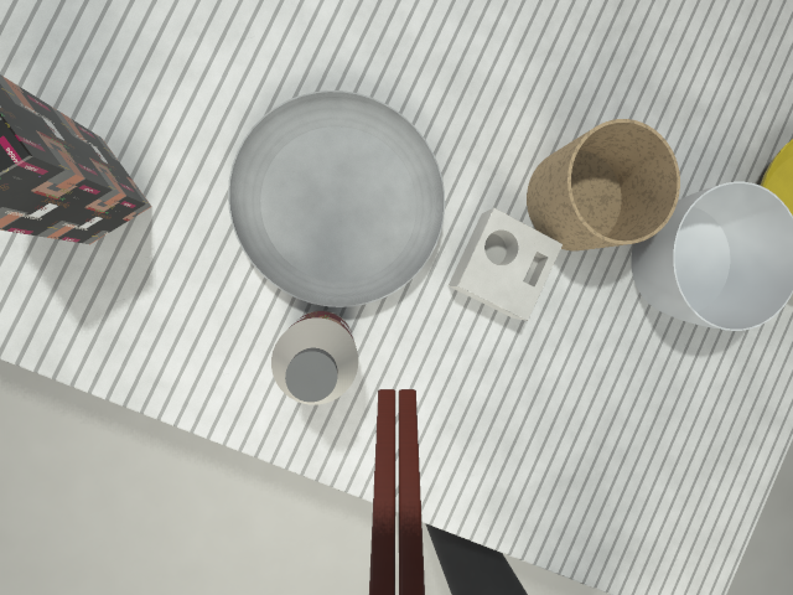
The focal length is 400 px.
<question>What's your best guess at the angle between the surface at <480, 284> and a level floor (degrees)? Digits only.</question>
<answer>0</answer>
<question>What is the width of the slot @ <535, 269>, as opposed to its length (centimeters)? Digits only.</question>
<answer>1.3</answer>
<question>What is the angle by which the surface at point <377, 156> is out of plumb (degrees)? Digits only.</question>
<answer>90</answer>
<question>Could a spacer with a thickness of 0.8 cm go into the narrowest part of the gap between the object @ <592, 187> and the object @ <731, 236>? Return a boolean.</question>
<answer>True</answer>
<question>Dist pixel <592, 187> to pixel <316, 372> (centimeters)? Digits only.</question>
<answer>33.7</answer>
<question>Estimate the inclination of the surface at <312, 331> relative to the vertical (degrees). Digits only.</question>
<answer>30</answer>
